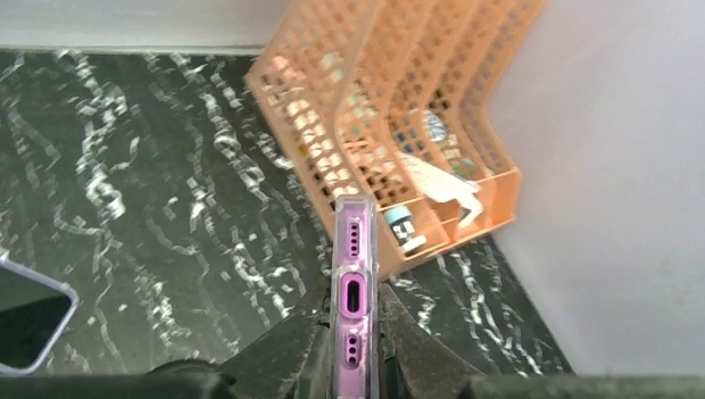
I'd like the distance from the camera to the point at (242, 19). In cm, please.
About 66.2 cm

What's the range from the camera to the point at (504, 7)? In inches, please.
About 26.0 in

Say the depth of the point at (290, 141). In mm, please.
About 627 mm

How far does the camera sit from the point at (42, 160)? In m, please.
About 0.456 m

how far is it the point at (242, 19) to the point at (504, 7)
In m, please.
About 0.345 m

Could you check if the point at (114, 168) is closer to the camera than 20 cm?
No

